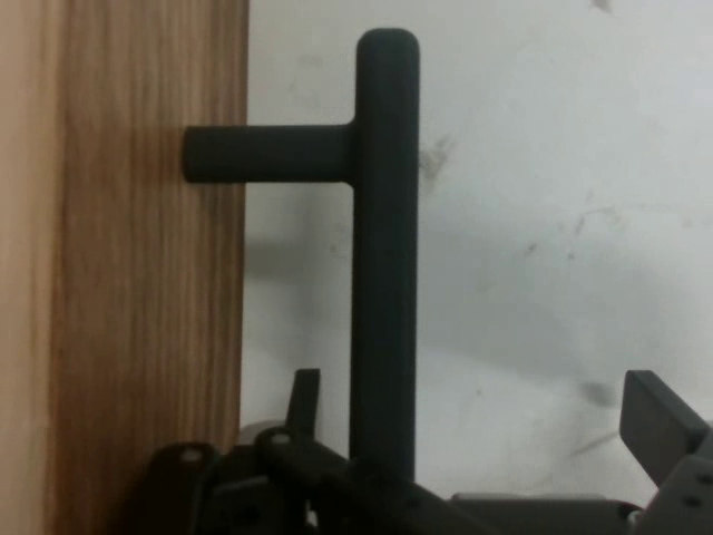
Query: Is the spot at pixel [370, 305] nearer the camera than the spot at pixel [515, 366] is? (yes/no)
Result: Yes
Query: What is the distance between the camera and the spot at pixel [564, 288]? Use a full sentence.
Result: The camera is separated from the spot at pixel [564, 288] by 8 in.
Query: Can you estimate how far the spot at pixel [567, 458] is from the spot at pixel [564, 288]? Use a full sentence.
Result: The real-world distance between the spot at pixel [564, 288] and the spot at pixel [567, 458] is approximately 2 in.
Query: Tell me how far into the scene the spot at pixel [567, 458] sits, measured from the camera. Use a full sentence.
Result: From the viewpoint of this photo, the spot at pixel [567, 458] is 8 in away.
Query: Let me check the distance from the spot at pixel [370, 305] to the spot at pixel [577, 104]. Use a full sentence.
Result: Measured point to point, the spot at pixel [370, 305] and the spot at pixel [577, 104] are 5 in apart.
